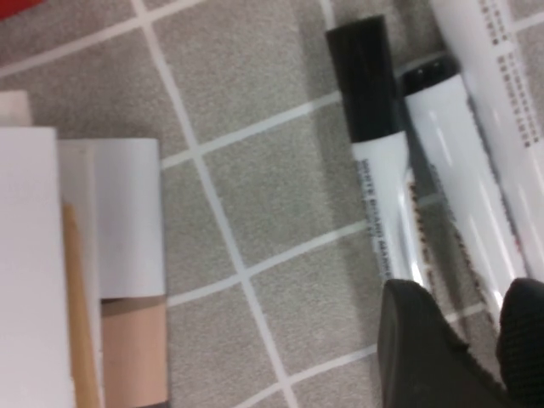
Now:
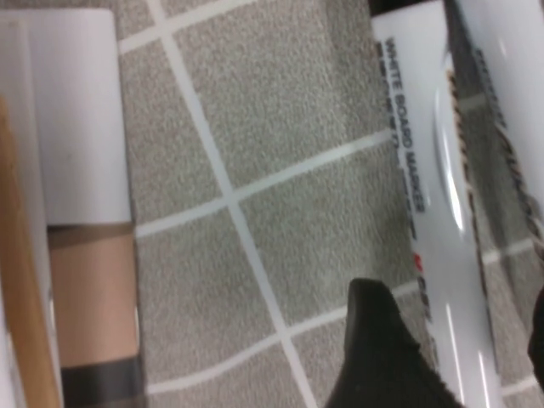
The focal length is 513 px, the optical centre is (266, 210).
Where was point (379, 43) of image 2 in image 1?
[357, 162]
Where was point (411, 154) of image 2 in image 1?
[382, 242]
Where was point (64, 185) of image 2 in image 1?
[114, 268]
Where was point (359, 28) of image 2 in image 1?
[343, 146]
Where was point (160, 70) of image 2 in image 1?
[192, 181]
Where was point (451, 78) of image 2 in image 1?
[412, 187]
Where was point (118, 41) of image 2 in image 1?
[160, 160]
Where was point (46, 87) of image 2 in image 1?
[104, 194]
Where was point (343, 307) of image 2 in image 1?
[333, 359]
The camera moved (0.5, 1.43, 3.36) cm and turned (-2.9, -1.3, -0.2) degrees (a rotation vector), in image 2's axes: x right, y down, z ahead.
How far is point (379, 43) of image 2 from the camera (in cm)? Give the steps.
Same point in image 1: (357, 162)
Lens distortion: small
With the camera's turn undone = (357, 162) rotated by (2.9, 1.3, 0.2) degrees = (370, 136)
Parallax in y = 136 - 43 = 93 px
Pixels from centre = 136 - 210 = -74 px
Depth = (focal length · move down - pixels from centre · move ahead) / parallax = (513 · 1.43 - (-74) · 3.36) / 93 = (733.59 - (-248.64)) / 93 = 982.23 / 93 = 10.6 cm
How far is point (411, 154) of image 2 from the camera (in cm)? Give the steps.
Same point in image 1: (382, 242)
Lens distortion: small
With the camera's turn undone = (382, 242) rotated by (2.9, 1.3, 0.2) degrees = (394, 217)
Parallax in y = 217 - 154 = 63 px
Pixels from centre = 217 - 210 = 7 px
Depth = (focal length · move down - pixels from centre · move ahead) / parallax = (513 · 1.43 - 7 · 3.36) / 63 = (733.59 - 23.52) / 63 = 710.07 / 63 = 11.3 cm
